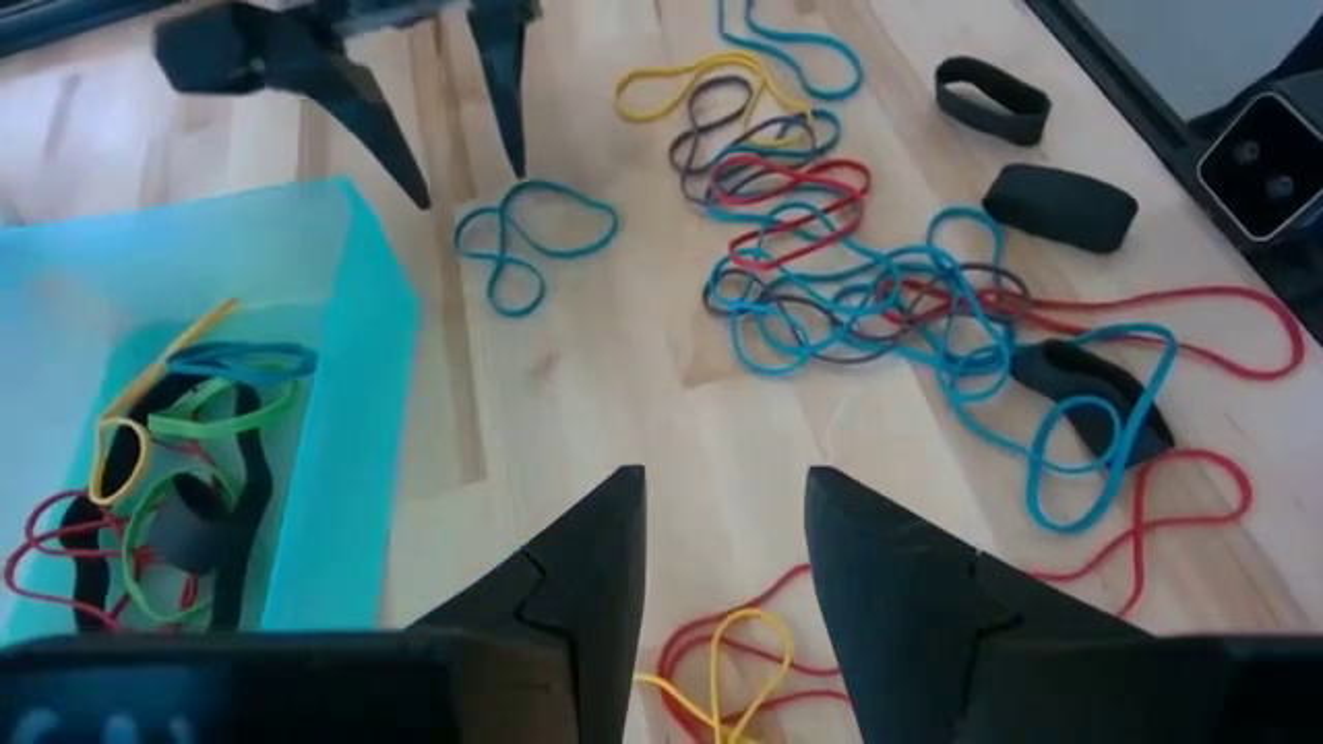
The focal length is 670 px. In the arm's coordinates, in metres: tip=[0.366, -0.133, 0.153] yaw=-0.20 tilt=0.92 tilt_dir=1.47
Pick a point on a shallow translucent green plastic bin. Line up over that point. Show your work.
Shallow translucent green plastic bin: at (116, 277)
Where the gripper would land: (751, 653)
Offset right in the image ≈ -0.285 m
Offset up in the image ≈ 0.165 m
Image right, in the arm's axes = (cos(yaw), sin(yaw)) = (cos(-0.20), sin(-0.20)) = (0.980, -0.199)
Image up, in the arm's axes = (-sin(yaw), cos(yaw)) = (0.199, 0.980)
Move = offset right × image right + offset up × image up = -0.285 × (0.980, -0.199) + 0.165 × (0.199, 0.980) = (-0.246, 0.218) m
Target = tip + move = (0.366, -0.133) + (-0.246, 0.218) = (0.120, 0.085) m
Length of the move = √((-0.246)² + 0.218²) = 0.329 m
Lined up to begin with (within 0.02 m)? 0.329 ≥ 0.02, so no
